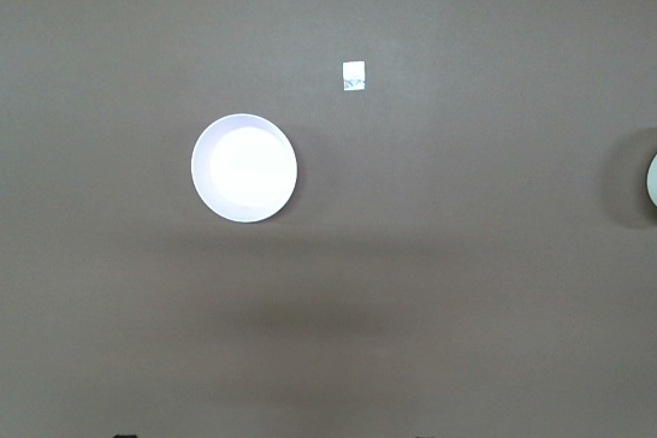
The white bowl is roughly 125 millimeters across.
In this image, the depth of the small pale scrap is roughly 532 millimeters.
